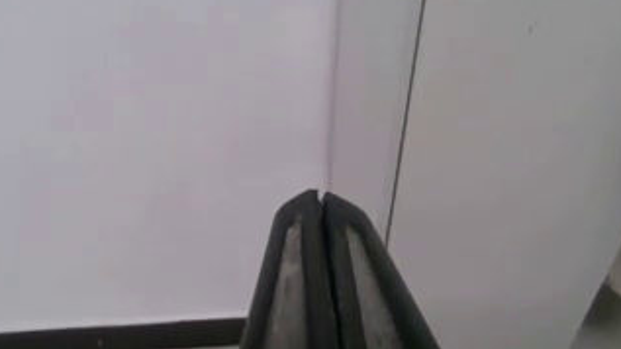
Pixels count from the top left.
From the camera, how far is point x=83, y=281, in cm? Tell me briefly. Answer: Depth: 104.3 centimeters.
Range to point x=194, y=95, in cm? Tell me briefly. Answer: About 86.8 centimeters from the camera.
In this picture, how far from the camera is point x=110, y=279, in cm? Tell me briefly. Answer: That's 104.9 centimeters.
Out of point x=236, y=238 and point x=559, y=28, which one is the farther away? Tell me briefly. Answer: Point x=236, y=238 is farther.
Which sits closer to the camera, point x=87, y=310 or point x=118, y=53, in this frame? Tell me briefly. Answer: Point x=118, y=53 is closest.
What is the direct line distance between point x=110, y=279 and point x=87, y=310, in cm? Tell me briefly. Answer: That's roughly 9.3 centimeters.
Quick check: how far is point x=194, y=95 from point x=236, y=238, in cm? Tell me briefly. Answer: I'd say 26.9 centimeters.
